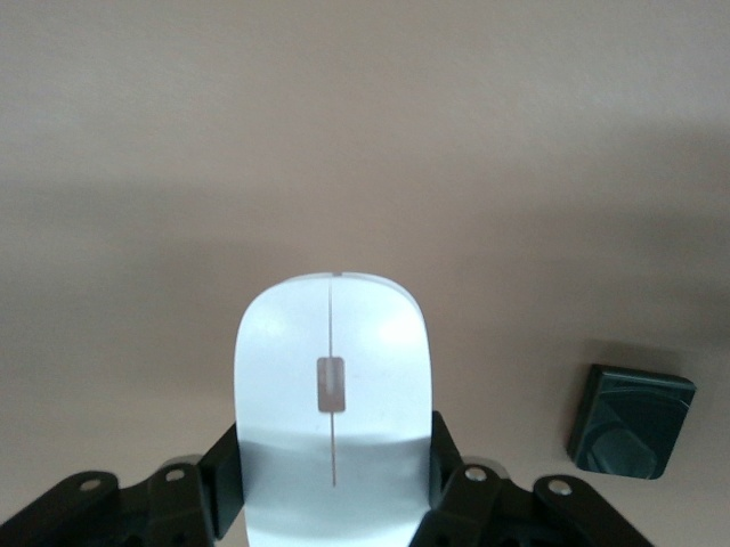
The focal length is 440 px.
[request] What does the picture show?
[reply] A white computer mouse sits between the black jaws of a gripper, with a small dark, squarish object off to the right on a plain beige surface.
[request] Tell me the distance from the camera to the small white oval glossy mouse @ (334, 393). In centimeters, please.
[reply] 12.3 cm
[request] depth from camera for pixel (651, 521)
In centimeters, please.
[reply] 36.4 cm
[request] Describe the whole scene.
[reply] A plain beige surface with soft shadows fills most of the view. At the bottom, two black gripper fingers are on either side of a brightly lit white computer mouse with a grey scroll wheel area. To the right lies a dark, glossy, squarish object with rounded corners.
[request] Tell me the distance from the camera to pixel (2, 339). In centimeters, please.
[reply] 32.7 cm
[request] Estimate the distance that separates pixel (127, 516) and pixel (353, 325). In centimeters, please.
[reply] 7.1 cm
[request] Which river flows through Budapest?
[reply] The Danube
